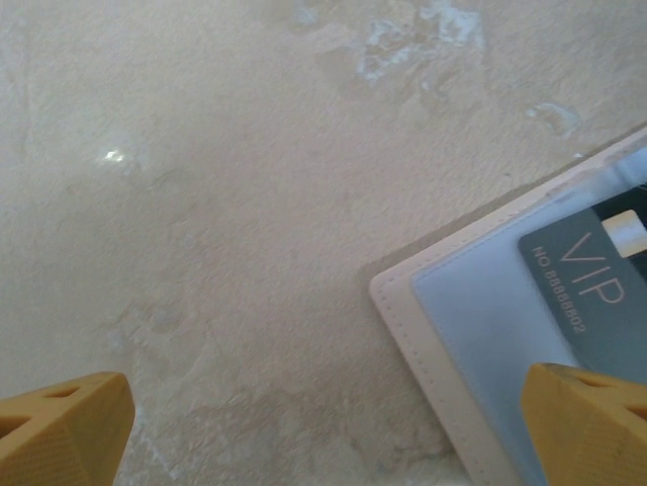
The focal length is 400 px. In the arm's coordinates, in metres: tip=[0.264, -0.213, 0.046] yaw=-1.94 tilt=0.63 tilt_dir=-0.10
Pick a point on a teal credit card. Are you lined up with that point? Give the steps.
Teal credit card: pixel (584, 260)
Going straight down, the gripper lands at: (340, 363)
Error right in the image ≈ 0.069 m
Error up in the image ≈ 0.031 m
Image right, in the arm's axes = (cos(yaw), sin(yaw)) = (cos(-1.94), sin(-1.94)) = (-0.361, -0.933)
Image up, in the arm's axes = (-sin(yaw), cos(yaw)) = (0.933, -0.361)
Move = error right * image right + error up * image up = 0.069 * (-0.361, -0.933) + 0.031 * (0.933, -0.361) = (0.004, -0.076) m
Target = tip + move = (0.264, -0.213) + (0.004, -0.076) = (0.268, -0.289) m
Distance to move = sqrt(0.004^2 + (-0.076)^2) = 0.076 m
Lined up (within 0.02 m)? 0.076 >= 0.02, so no
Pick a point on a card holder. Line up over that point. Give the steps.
Card holder: pixel (463, 308)
Going straight down, the gripper lands at: (340, 363)
Error right in the image ≈ 0.037 m
Error up in the image ≈ 0.018 m
Image right, in the arm's axes = (cos(yaw), sin(yaw)) = (cos(-1.94), sin(-1.94)) = (-0.361, -0.933)
Image up, in the arm's axes = (-sin(yaw), cos(yaw)) = (0.933, -0.361)
Move = error right * image right + error up * image up = 0.037 * (-0.361, -0.933) + 0.018 * (0.933, -0.361) = (0.003, -0.041) m
Target = tip + move = (0.264, -0.213) + (0.003, -0.041) = (0.267, -0.254) m
Distance to move = sqrt(0.003^2 + (-0.041)^2) = 0.041 m
Already lined up (within 0.02 m)? 0.041 >= 0.02, so no
